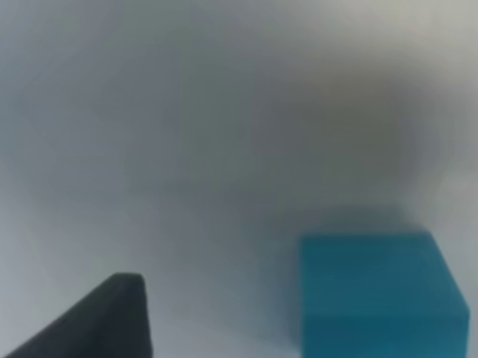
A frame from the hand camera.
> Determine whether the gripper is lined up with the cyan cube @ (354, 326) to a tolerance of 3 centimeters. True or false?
true
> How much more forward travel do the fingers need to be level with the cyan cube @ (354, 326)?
The cyan cube @ (354, 326): 0.9 centimeters.
